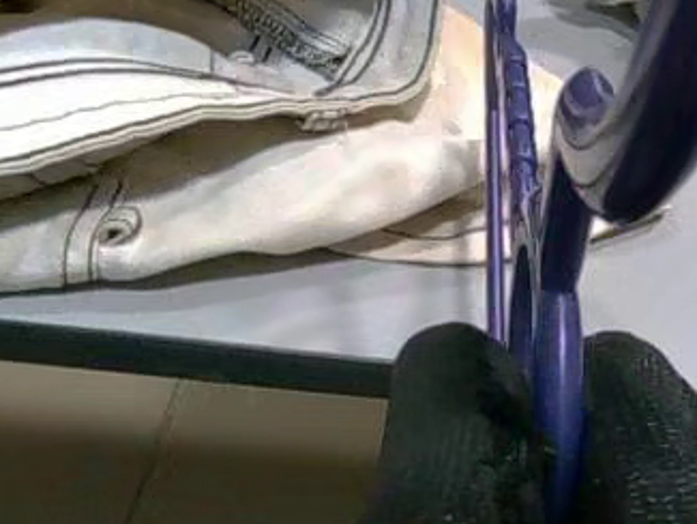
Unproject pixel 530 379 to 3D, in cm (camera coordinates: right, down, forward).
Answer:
(1.7, 1.1, 7.9)

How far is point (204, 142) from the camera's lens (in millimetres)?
280

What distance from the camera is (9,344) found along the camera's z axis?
10.01 inches

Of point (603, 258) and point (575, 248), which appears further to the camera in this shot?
point (603, 258)

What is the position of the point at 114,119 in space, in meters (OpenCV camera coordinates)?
(-0.063, -0.039, 0.250)

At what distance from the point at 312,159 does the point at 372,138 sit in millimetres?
24

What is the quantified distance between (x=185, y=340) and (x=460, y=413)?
0.609 ft

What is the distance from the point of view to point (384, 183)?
0.941 ft

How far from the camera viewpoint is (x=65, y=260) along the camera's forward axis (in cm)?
25.9

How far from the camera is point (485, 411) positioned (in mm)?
71

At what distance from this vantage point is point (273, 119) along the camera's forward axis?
0.941ft

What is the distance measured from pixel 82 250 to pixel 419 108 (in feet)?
0.41

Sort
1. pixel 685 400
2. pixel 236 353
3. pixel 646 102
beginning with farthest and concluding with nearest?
1. pixel 236 353
2. pixel 685 400
3. pixel 646 102

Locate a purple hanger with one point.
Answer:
(530, 222)

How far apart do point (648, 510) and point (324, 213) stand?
0.722 feet

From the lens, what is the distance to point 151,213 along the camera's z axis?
10.57 inches

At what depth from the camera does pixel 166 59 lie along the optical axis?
261 mm

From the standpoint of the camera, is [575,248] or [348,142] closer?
[575,248]
